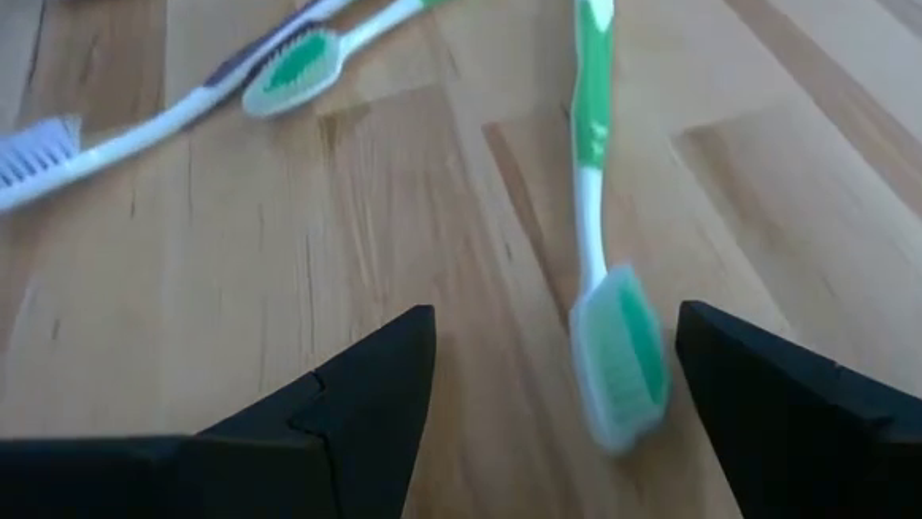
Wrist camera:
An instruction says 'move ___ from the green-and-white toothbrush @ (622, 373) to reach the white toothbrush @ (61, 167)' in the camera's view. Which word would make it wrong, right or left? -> right
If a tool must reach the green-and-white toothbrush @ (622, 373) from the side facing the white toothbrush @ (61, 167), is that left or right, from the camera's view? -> left
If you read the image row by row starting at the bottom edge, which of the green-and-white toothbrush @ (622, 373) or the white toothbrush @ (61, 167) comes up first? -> the green-and-white toothbrush
